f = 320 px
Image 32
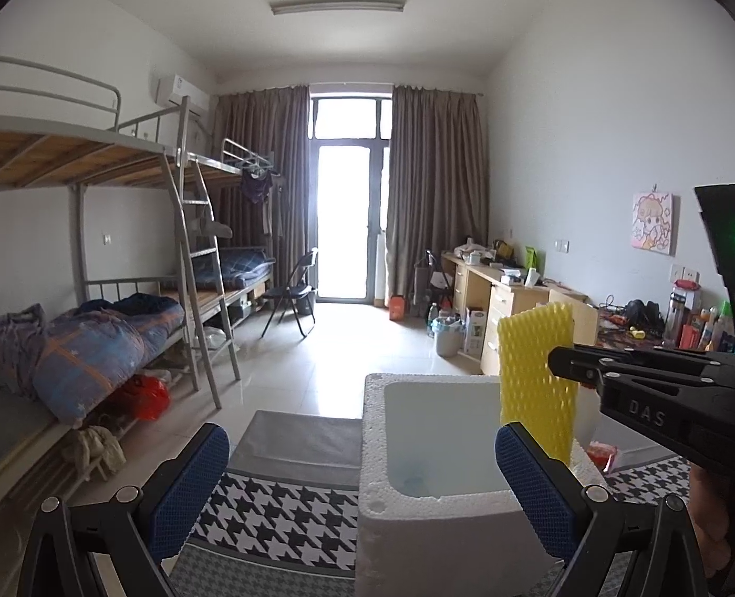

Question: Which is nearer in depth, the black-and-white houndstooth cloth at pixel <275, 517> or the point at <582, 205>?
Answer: the black-and-white houndstooth cloth at pixel <275, 517>

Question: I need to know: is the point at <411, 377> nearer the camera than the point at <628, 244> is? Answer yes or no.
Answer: yes

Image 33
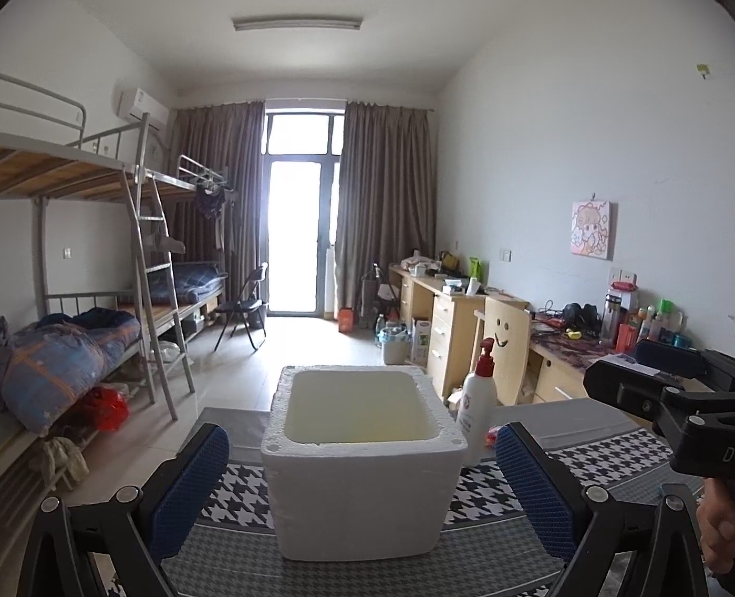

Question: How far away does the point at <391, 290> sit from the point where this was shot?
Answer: about 3365 millimetres

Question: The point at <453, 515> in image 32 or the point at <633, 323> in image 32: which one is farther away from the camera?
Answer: the point at <633, 323> in image 32

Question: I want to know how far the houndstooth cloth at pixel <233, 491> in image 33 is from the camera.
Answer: about 350 millimetres

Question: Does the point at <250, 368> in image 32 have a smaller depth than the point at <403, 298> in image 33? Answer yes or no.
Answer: yes

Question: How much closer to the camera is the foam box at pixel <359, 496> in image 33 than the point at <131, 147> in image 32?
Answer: 870 millimetres

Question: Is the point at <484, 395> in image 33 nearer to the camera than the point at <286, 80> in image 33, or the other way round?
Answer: the point at <484, 395> in image 33

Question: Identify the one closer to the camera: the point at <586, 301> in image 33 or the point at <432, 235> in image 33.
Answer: the point at <586, 301> in image 33

